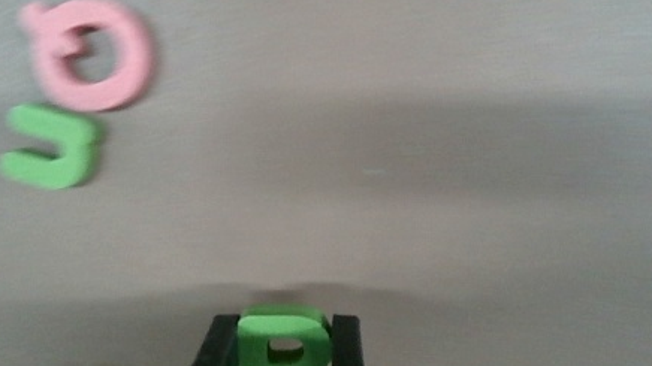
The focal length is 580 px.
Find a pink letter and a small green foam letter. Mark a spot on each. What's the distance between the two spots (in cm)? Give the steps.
Pink letter: pixel (57, 27), depth ≈ 16.7 cm
Small green foam letter: pixel (74, 132), depth ≈ 17.1 cm
Offset in the image plane ≈ 3.0 cm
Depth offset = 17.1 - 16.7 = 0.4 cm
Total distance = sqrt(offset in the image plane^2 + depth offset^2) = sqrt(3.0^2 + 0.4^2) = 3.0 cm
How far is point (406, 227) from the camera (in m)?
0.185
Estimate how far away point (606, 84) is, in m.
0.181
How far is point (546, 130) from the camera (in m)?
0.182
